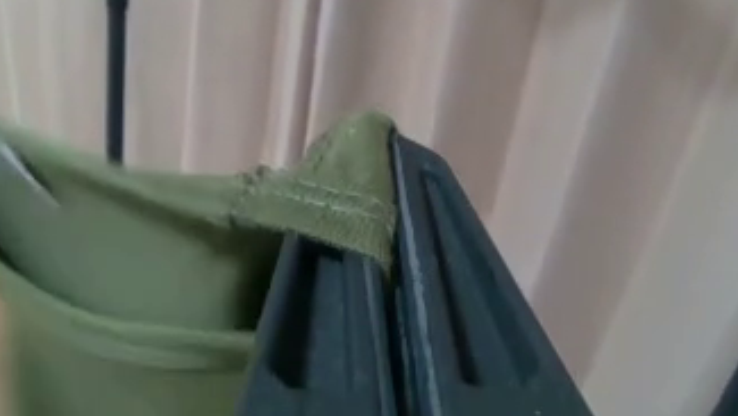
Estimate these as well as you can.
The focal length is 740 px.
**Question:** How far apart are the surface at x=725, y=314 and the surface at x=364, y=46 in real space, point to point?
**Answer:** Approx. 525 mm.

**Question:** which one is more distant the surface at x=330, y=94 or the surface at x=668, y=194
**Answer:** The surface at x=330, y=94.

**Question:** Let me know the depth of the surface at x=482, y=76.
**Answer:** Approx. 857 mm.

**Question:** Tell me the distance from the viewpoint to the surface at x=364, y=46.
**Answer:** Approx. 922 mm.

